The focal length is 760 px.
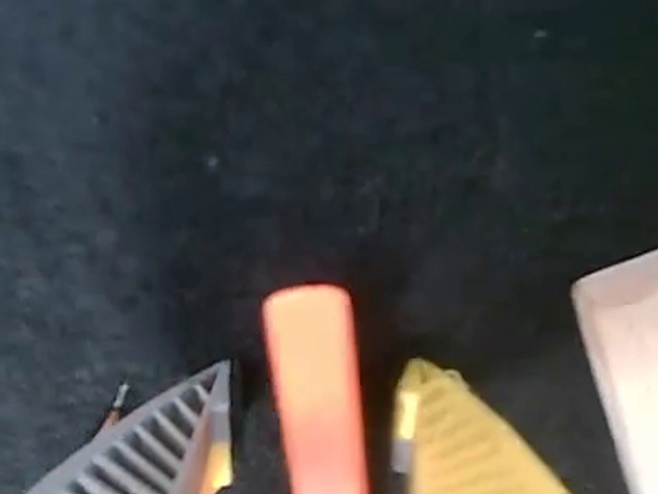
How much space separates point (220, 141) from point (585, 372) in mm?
64

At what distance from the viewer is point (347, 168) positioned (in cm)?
9.8

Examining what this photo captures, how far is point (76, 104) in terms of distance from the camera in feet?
0.300

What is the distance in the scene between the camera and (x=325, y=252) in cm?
10.3

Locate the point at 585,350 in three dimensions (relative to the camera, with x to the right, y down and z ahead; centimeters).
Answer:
(3.7, 1.5, 11.3)

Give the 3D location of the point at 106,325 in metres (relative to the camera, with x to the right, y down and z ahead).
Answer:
(-0.032, 0.011, 0.107)

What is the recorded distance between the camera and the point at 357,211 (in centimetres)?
10.1

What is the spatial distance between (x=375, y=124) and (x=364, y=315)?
0.092 feet

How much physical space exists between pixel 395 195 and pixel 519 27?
0.080 feet

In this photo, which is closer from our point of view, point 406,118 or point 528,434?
point 406,118

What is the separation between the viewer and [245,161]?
0.316 ft

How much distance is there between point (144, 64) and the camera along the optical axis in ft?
0.294

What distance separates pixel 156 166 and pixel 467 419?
5.4cm

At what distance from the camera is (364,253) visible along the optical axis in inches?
4.07

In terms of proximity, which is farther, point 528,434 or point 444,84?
point 528,434

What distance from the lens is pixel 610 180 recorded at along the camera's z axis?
0.329 ft

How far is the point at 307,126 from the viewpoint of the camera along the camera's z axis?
0.095m

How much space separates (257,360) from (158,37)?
0.156ft

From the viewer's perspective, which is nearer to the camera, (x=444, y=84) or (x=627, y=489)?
(x=444, y=84)

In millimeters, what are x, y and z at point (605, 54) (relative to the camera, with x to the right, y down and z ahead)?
(32, -22, 93)
